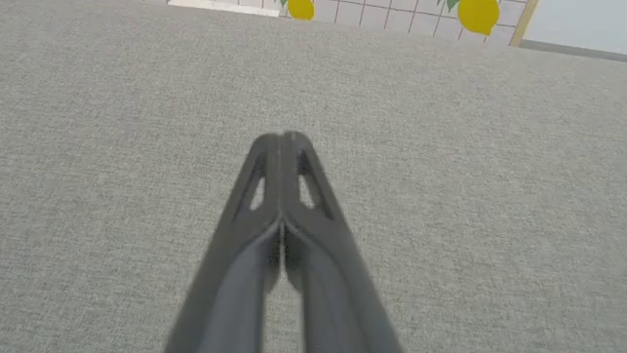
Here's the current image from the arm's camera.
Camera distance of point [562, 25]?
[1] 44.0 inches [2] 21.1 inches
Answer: 1
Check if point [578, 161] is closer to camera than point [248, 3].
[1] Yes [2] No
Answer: 1
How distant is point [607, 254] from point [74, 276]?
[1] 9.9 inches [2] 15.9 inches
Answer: 1
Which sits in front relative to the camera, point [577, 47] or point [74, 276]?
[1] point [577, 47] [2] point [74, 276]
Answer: 2
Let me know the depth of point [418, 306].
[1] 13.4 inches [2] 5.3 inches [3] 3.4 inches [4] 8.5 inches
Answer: 4
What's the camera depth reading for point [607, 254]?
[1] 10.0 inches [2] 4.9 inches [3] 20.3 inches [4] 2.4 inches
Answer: 1
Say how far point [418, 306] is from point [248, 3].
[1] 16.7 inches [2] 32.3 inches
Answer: 2
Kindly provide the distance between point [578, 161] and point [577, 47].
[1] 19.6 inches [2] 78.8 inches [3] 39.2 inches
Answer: 3
